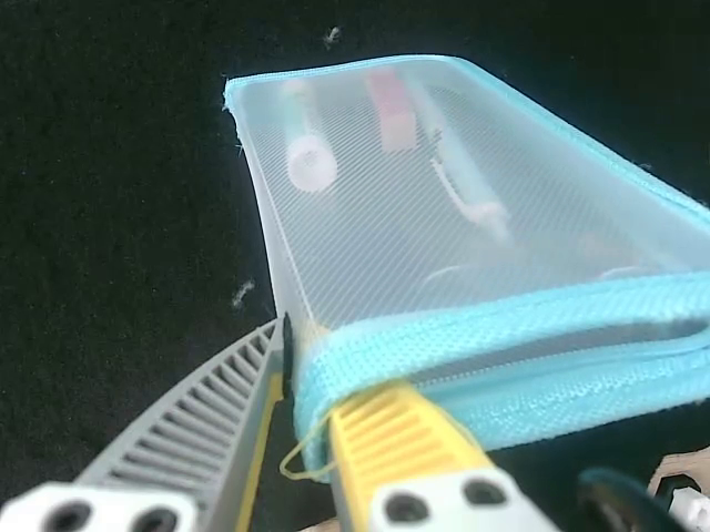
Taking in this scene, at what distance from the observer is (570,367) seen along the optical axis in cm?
12.6

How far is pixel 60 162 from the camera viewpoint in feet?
0.916

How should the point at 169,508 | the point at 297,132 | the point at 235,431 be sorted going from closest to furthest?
the point at 169,508 → the point at 235,431 → the point at 297,132

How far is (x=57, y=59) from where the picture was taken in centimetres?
28.4

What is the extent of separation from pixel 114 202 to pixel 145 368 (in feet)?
0.303

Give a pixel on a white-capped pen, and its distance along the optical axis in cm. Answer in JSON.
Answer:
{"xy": [308, 155], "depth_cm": 23.1}

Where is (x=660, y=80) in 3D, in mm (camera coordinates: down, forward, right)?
(-102, 288, 181)

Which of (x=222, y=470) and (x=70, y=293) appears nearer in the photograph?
(x=222, y=470)

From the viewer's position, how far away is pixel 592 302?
11.5 centimetres

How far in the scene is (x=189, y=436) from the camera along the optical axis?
0.089 meters

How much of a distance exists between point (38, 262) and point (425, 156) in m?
0.213

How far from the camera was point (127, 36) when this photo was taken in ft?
0.936

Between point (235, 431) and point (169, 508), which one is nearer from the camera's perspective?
point (169, 508)

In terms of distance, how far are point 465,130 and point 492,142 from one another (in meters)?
0.016

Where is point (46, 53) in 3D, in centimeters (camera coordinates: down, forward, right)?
(-11.6, 28.4, -16.7)

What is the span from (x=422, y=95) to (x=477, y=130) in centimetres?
4.2

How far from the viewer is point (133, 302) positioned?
274 mm

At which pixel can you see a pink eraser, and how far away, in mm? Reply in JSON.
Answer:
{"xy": [392, 110], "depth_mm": 257}

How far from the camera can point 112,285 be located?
0.275 meters
